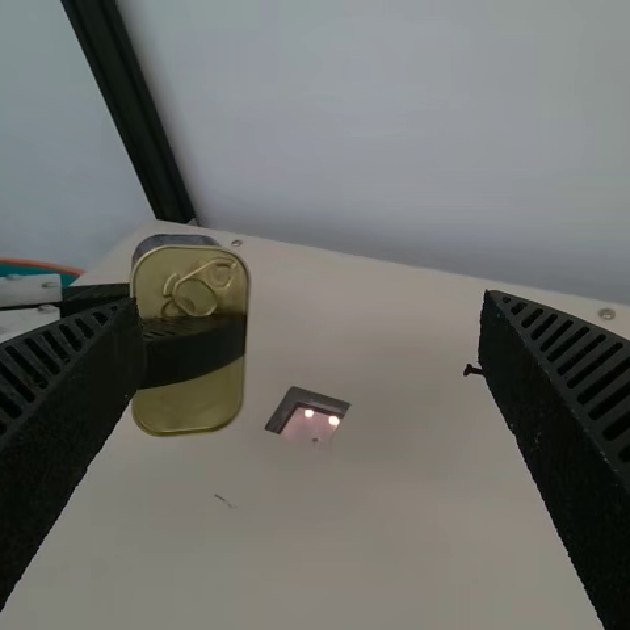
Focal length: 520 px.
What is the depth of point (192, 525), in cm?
40.0
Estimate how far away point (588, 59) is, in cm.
43.0
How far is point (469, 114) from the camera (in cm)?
50.7
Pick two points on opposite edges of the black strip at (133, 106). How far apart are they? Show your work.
Actual span ≈ 5.5 cm
Edge pixels: (113, 116), (151, 99)
Span in the image = √((151 - 113)² + (116 - 99)²) = 42 px
